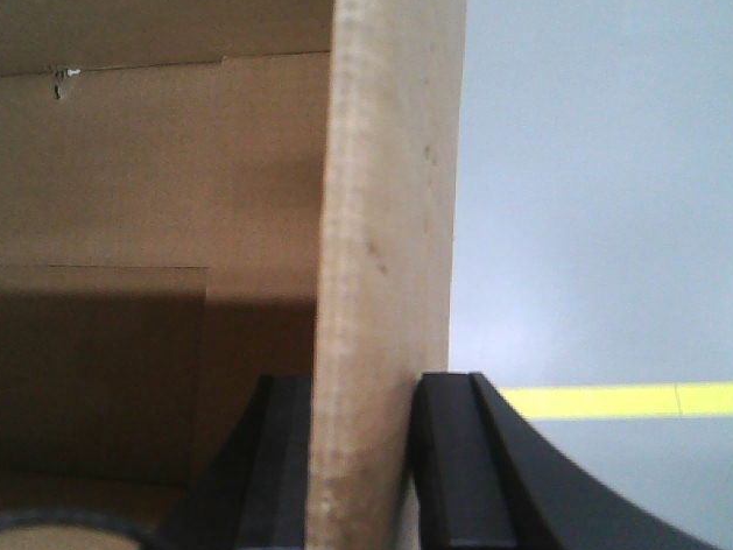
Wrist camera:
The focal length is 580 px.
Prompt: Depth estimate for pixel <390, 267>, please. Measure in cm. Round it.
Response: 9 centimetres

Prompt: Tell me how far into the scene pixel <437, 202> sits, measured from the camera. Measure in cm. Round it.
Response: 15 centimetres

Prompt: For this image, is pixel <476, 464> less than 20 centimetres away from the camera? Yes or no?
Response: Yes

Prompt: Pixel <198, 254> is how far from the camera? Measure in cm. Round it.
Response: 35 centimetres

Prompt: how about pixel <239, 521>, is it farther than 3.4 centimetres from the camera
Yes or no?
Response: Yes

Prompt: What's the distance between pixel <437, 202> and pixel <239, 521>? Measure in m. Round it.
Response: 0.10 metres

